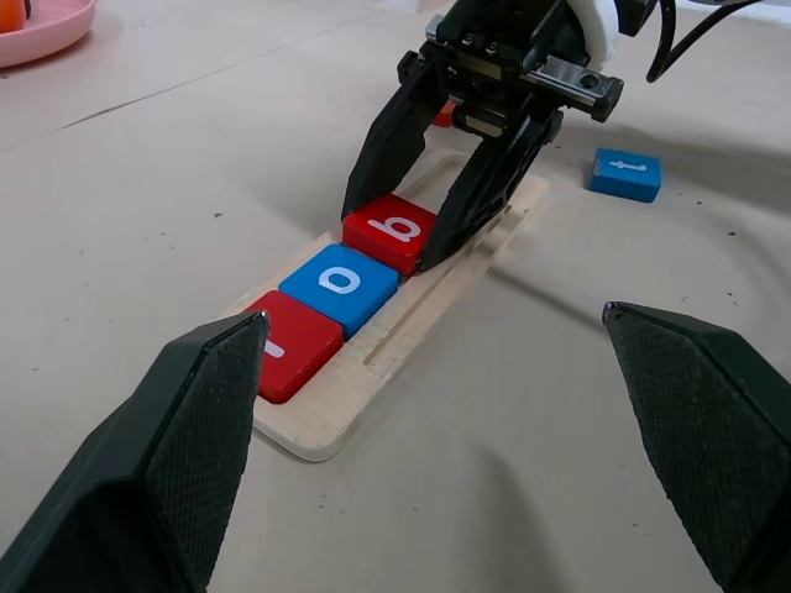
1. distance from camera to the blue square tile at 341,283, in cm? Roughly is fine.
17 cm.
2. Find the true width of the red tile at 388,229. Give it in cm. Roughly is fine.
3 cm.
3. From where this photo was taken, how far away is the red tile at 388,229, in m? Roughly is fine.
0.19 m.
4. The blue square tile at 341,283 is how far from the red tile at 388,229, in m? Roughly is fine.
0.03 m.
